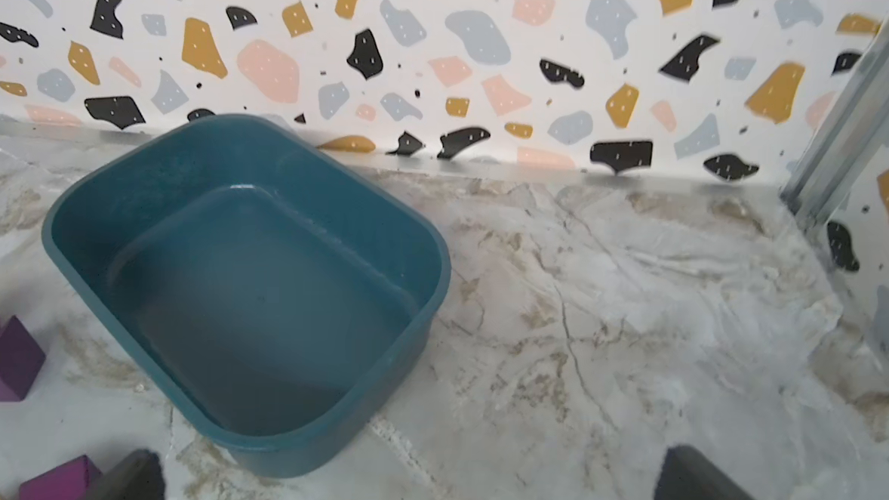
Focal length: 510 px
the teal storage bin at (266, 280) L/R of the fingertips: left
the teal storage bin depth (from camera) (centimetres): 36.7
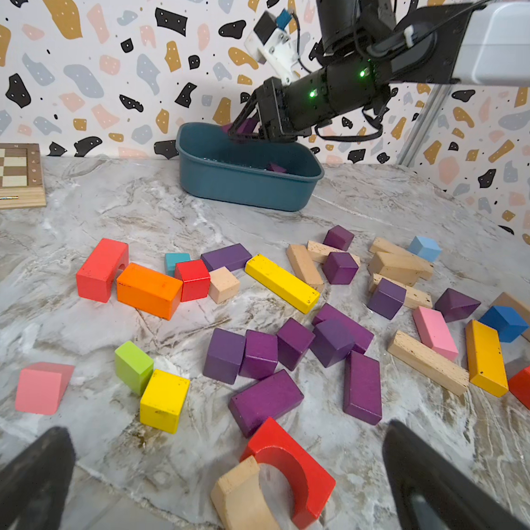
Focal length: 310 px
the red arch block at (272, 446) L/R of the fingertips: right
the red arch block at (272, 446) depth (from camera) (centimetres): 21.2
